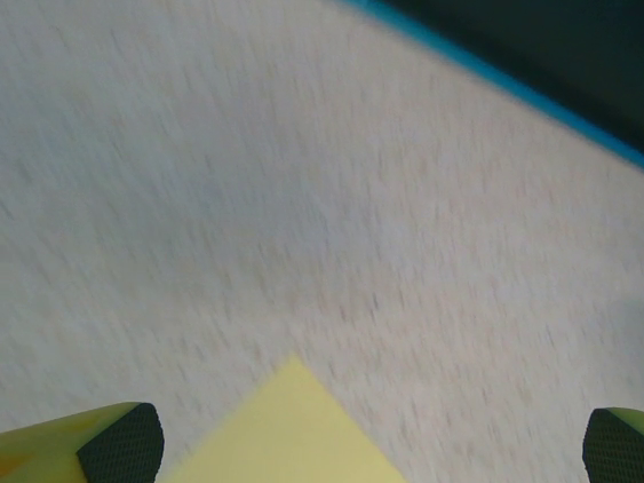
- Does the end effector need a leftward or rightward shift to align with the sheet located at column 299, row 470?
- left
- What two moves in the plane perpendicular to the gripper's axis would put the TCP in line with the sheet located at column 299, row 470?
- 4.0 centimetres to the left; 13.9 centimetres down
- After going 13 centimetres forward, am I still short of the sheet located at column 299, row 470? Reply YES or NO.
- NO
